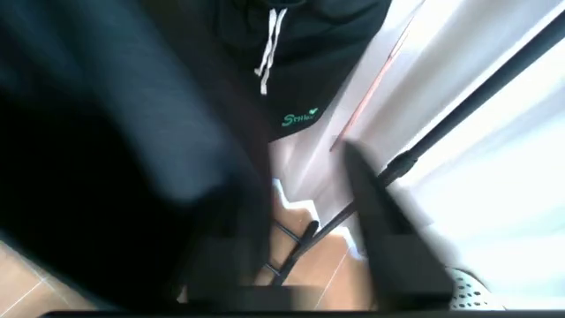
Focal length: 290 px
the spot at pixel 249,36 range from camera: 47.3 centimetres.
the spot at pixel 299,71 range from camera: 58.7 centimetres.
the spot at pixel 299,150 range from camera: 108.3 centimetres.
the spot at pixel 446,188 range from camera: 80.6 centimetres.
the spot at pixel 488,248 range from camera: 78.1 centimetres.
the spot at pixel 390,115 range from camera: 77.3 centimetres.
